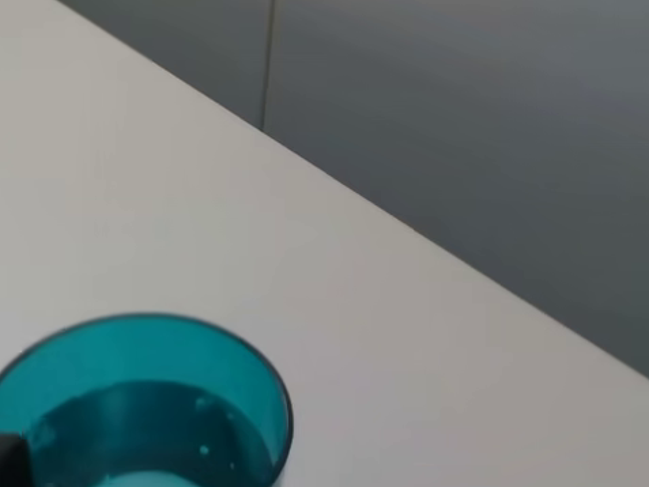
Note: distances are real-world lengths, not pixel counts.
Operator: How far is point column 150, row 237 to point column 314, row 6?
Robot: 240 mm
Operator: I need to know if point column 487, row 453 is closer than 100 mm to the camera. Write 1 for yes and 0 for no.
Robot: 0
Operator: How far does point column 593, row 229 lie from the point of view of this shot?
Robot: 464 mm
Operator: Find the depth of point column 347, row 429.
Robot: 297 mm
